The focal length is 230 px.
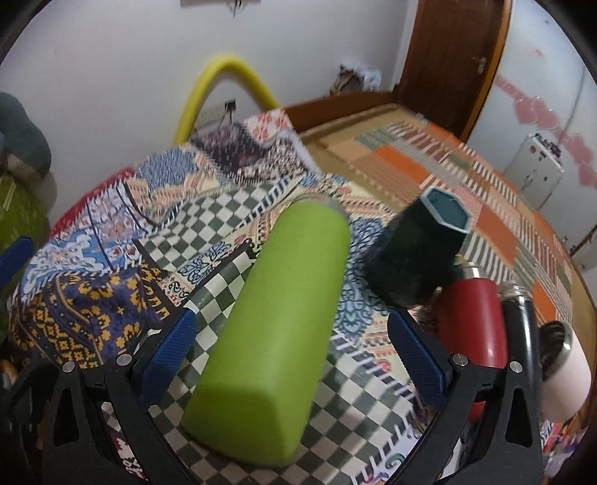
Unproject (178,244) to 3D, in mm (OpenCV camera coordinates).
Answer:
(-125, -4, 232)

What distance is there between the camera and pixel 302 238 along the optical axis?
0.138 m

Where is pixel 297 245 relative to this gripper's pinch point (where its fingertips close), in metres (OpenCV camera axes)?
(0.002, -0.038, 0.005)

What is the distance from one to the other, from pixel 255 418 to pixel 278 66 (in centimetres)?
145.8

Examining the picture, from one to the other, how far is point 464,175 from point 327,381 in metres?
0.876

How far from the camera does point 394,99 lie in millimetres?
955

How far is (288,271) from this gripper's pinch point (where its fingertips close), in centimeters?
2.5

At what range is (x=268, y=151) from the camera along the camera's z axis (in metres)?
0.462

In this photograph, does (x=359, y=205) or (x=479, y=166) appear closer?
(x=359, y=205)

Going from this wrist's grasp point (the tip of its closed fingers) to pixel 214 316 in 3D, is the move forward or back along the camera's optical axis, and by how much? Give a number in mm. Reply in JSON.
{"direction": "forward", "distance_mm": 30}

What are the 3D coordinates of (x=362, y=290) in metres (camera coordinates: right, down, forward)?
(0.060, 0.036, 0.186)

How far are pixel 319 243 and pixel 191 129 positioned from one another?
108.3 centimetres

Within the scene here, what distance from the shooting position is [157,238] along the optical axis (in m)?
0.235

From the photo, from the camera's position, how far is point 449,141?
2.629 ft

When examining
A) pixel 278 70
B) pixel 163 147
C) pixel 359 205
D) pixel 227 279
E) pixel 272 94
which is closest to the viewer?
pixel 227 279

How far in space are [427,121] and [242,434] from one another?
4.292ft

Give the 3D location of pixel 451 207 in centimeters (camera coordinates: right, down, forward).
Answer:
(11.1, -2.8, 13.1)

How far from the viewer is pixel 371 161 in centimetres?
61.5

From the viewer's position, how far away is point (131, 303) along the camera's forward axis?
15.0 centimetres

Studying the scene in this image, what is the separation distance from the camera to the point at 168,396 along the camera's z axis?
123mm

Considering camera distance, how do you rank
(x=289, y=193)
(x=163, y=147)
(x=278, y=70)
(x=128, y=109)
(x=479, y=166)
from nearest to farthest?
(x=289, y=193) < (x=128, y=109) < (x=479, y=166) < (x=163, y=147) < (x=278, y=70)

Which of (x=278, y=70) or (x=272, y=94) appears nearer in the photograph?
(x=278, y=70)

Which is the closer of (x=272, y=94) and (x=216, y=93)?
(x=216, y=93)

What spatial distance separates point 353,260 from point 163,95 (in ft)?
3.397

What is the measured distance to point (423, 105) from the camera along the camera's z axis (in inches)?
73.42

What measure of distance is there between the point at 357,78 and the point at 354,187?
1592 millimetres

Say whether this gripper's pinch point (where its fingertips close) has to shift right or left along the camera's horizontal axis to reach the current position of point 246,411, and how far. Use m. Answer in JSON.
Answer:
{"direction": "left", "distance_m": 0.020}
